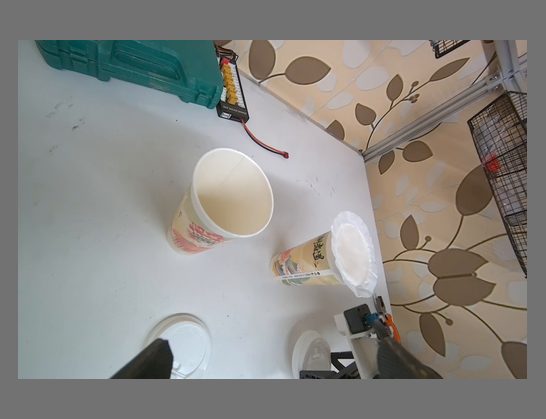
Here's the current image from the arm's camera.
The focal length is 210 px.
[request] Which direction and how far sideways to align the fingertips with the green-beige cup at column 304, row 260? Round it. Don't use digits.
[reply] Five centimetres right
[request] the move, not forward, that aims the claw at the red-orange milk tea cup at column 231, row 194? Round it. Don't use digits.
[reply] Five centimetres left; zero centimetres up
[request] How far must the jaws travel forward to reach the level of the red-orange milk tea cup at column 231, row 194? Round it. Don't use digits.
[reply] Twenty centimetres
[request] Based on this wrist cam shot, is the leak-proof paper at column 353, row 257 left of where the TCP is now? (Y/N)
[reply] N
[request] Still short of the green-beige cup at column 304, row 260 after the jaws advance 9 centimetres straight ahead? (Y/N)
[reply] Y
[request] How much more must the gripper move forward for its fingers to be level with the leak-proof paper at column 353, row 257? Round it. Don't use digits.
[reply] Nineteen centimetres
